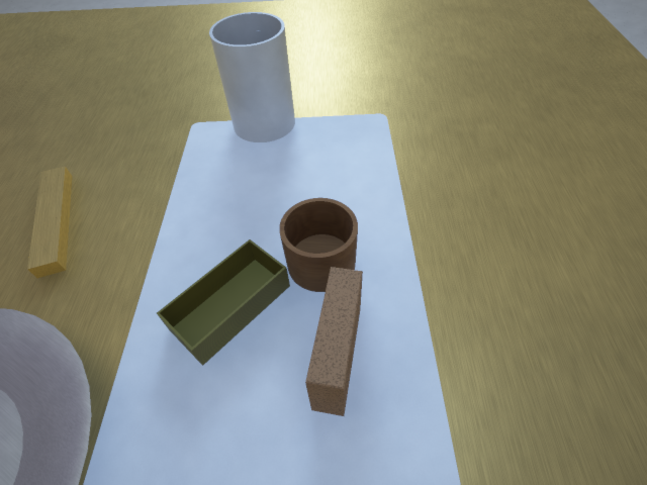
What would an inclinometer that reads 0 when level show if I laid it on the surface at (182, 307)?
90 degrees.
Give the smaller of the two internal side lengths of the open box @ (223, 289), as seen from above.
4 centimeters.
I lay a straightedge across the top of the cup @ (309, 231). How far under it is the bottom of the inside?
4 centimeters.
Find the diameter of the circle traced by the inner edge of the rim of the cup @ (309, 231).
5 centimeters.
